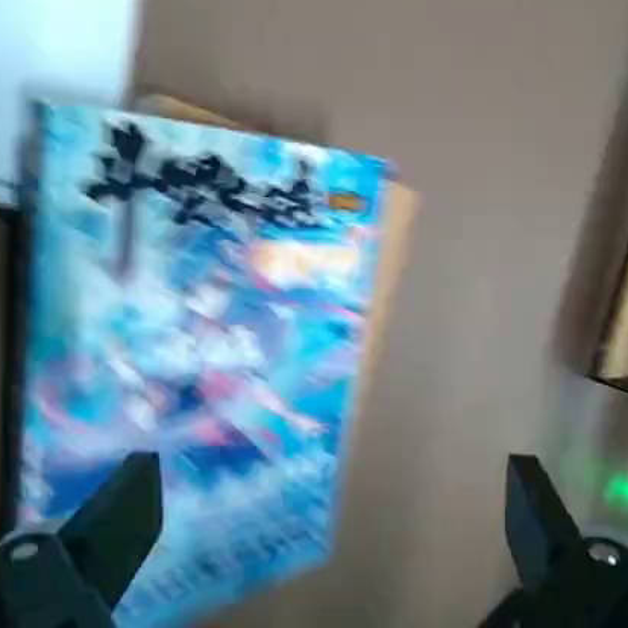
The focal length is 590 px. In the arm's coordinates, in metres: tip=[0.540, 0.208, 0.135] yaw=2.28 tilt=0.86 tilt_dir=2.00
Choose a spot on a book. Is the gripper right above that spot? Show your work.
Book: pixel (200, 357)
Spot straight below the gripper: (155, 350)
Gap right in the picture ≈ 0.018 m
Gap up in the picture ≈ -0.009 m
Picture right, in the arm's axes = (cos(yaw), sin(yaw)) = (cos(2.28), sin(2.28)) = (-0.651, 0.759)
Picture up, in the arm's axes = (-sin(yaw), cos(yaw)) = (-0.759, -0.651)
Move = gap right * picture right + gap up * picture up = 0.018 * (-0.651, 0.759) + (-0.009) * (-0.759, -0.651) = (-0.005, 0.020) m
New position = tip + move = (0.540, 0.208) + (-0.005, 0.020) = (0.535, 0.228) m
Distance to move = sqrt((-0.005)^2 + 0.020^2) = 0.021 m
Lined up (within 0.02 m)? 0.021 >= 0.02, so no
